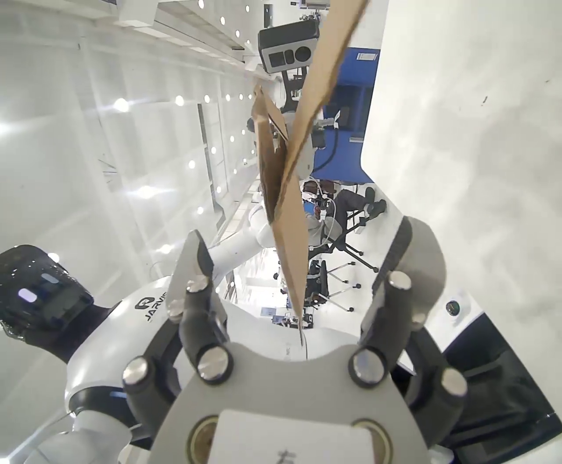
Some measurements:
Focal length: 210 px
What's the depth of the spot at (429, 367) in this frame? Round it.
7 cm
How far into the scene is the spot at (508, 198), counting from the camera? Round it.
21 cm
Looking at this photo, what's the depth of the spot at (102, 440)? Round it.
27 cm
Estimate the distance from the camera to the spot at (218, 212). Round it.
668 cm
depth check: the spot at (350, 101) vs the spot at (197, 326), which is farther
the spot at (350, 101)
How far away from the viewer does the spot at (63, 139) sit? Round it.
289 cm
